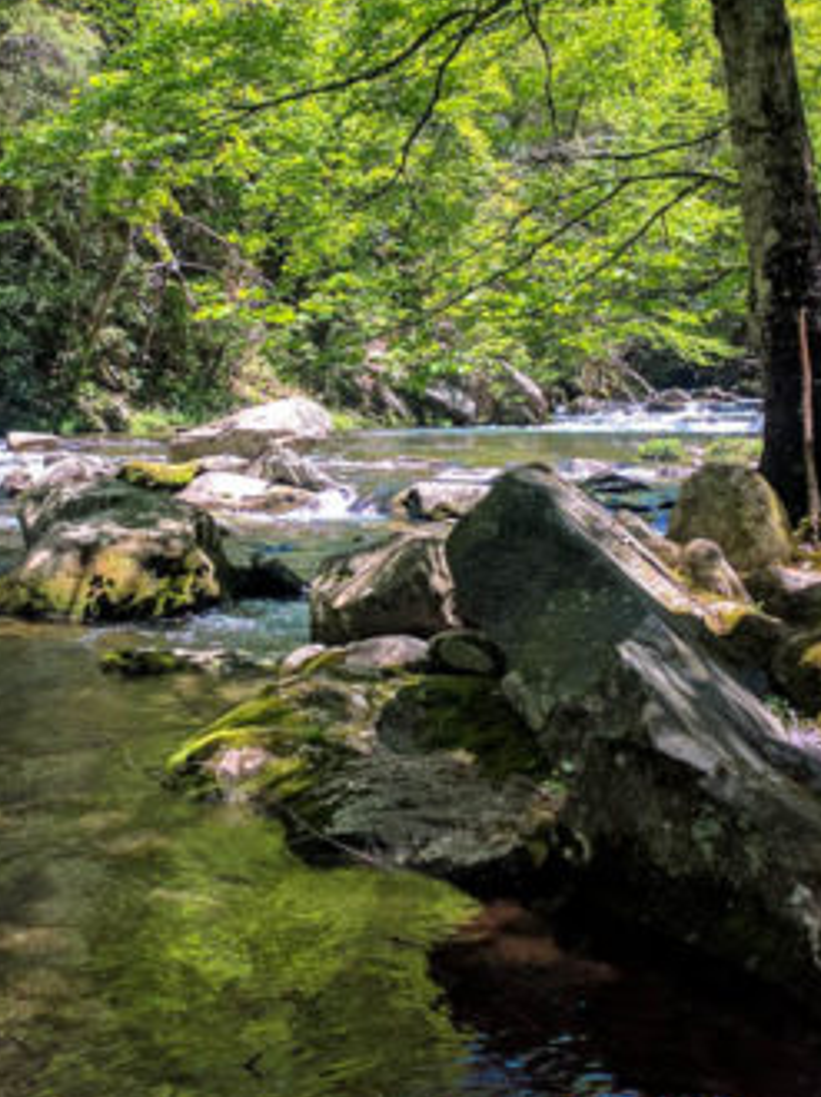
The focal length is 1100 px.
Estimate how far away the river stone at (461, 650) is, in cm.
486.1
